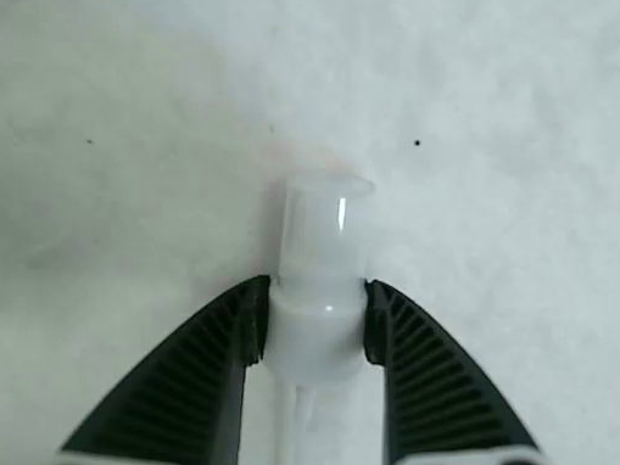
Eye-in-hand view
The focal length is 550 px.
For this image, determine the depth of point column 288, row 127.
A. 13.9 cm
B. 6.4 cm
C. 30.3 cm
A.
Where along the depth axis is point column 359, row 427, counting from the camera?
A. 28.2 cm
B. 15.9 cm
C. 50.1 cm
B.
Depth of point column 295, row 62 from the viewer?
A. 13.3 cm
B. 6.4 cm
A.
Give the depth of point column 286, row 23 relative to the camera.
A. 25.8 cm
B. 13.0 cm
B.
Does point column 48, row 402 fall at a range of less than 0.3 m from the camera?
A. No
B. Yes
B.
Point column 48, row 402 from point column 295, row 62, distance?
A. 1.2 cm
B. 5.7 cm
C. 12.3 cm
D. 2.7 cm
C.
